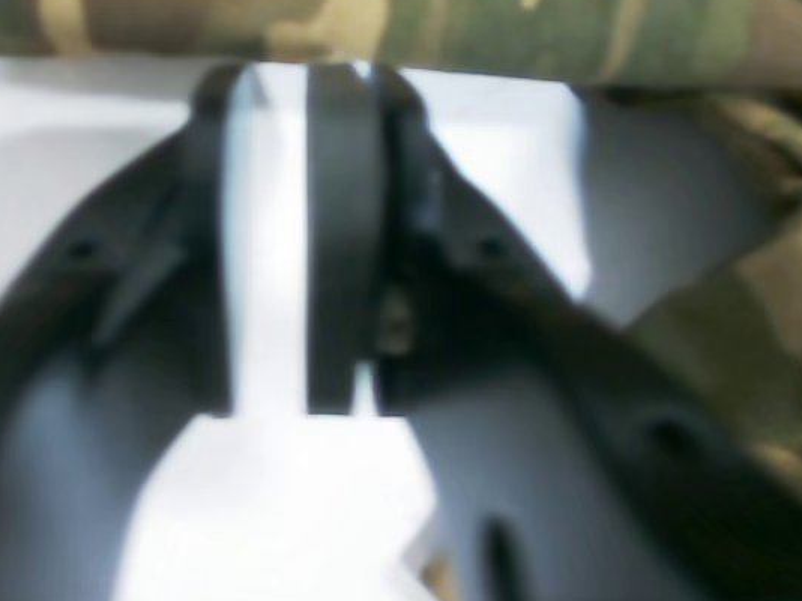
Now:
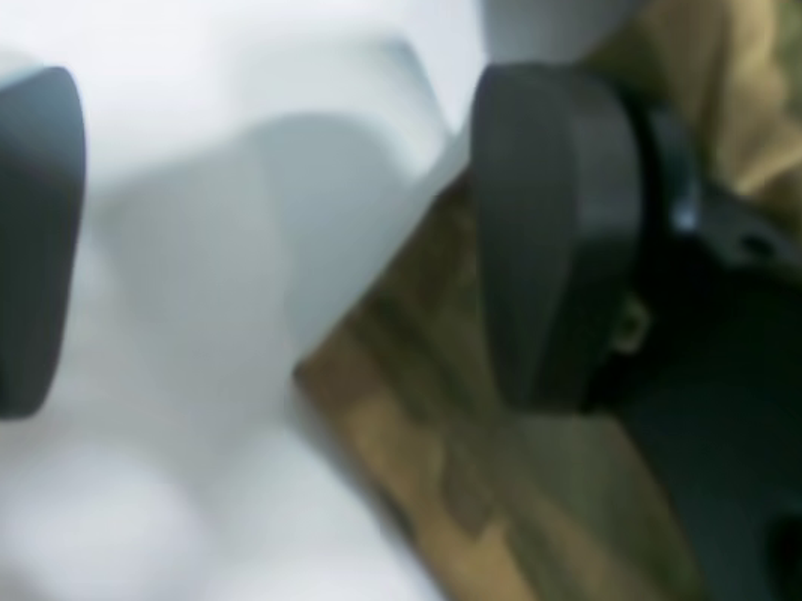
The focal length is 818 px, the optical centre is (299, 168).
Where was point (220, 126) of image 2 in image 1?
hidden
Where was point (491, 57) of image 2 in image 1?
[594, 275]
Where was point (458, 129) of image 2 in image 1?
hidden
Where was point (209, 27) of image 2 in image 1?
hidden
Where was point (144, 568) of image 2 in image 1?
out of view
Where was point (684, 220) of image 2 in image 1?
on the gripper
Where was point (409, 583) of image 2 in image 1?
out of view
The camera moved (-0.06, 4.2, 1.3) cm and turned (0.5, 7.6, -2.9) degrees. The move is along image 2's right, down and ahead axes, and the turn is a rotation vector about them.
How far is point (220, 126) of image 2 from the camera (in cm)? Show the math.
In image 1: hidden, so can't triangulate
Estimated depth ≈ 13.1 cm
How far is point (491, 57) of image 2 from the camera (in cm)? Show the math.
In image 1: (594, 275)
Lens distortion: small
Without the rotation = (594, 275) rotated by (-0.5, -7.6, 2.9) degrees = (471, 290)
Shift in y = 290 − 57 = 233 px
Pixels from centre = 290 − 168 = 122 px
Depth = (focal length × move down − pixels from centre × move ahead) ÷ shift = (818 × 4.2 − 122 × 1.3) ÷ 233 = (3435.6 − 158.6) ÷ 233 = 3277 ÷ 233 = 14.1 cm
